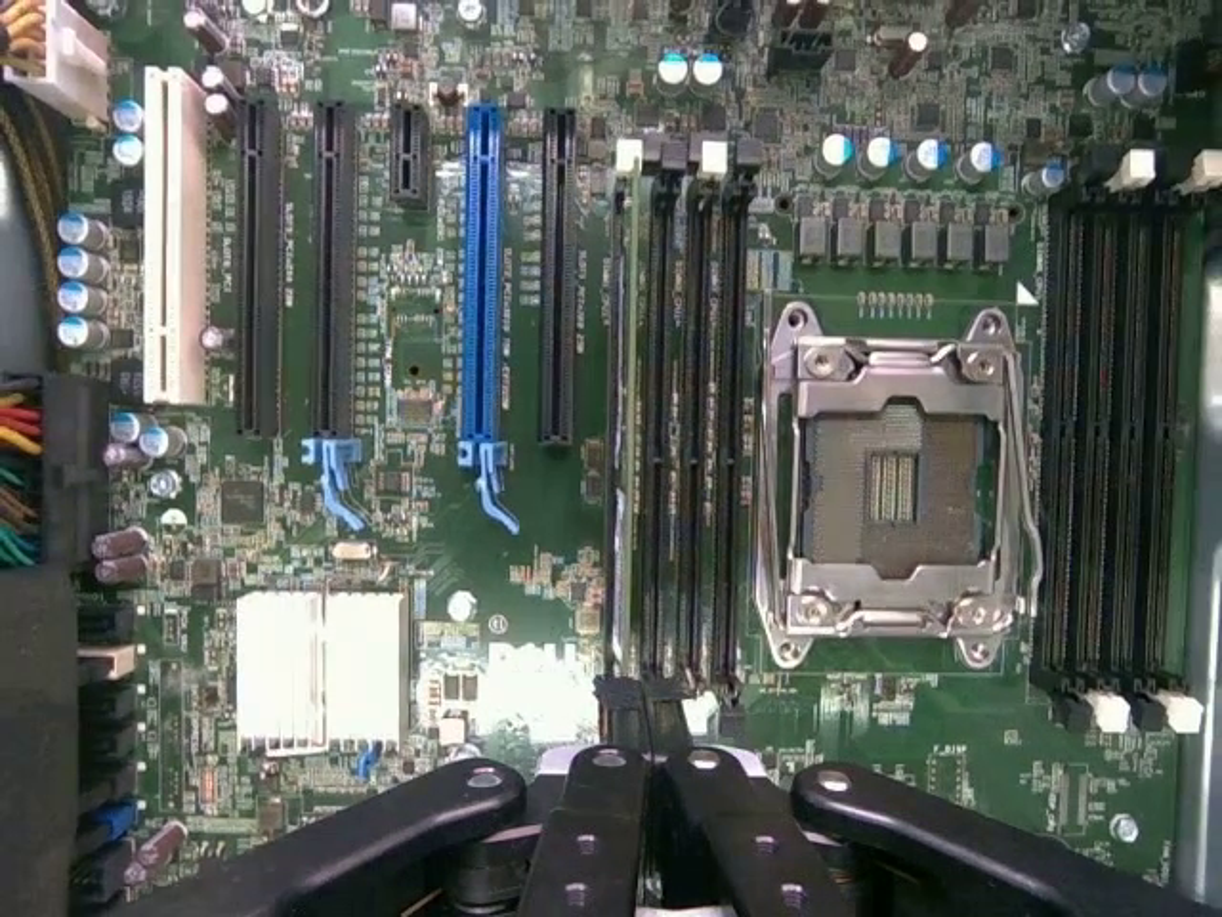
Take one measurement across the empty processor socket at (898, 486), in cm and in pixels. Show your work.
Physical size ≈ 8.3 cm
Opposite edges: (898, 341), (898, 637)
Size in pixels = 637 − 341 = 296 px
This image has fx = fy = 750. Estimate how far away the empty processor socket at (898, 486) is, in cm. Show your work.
Distance from the camera = focal length × physical size / size in pixels = 750 × 8.3 / 296 = 21.0 cm
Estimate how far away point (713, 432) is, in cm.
21.1
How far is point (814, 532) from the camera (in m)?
0.211
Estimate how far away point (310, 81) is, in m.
0.206
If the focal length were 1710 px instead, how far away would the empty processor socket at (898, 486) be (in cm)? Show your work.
Distance from the camera = focal length × physical size / size in pixels = 1710 × 8.3 / 296 = 47.9 cm
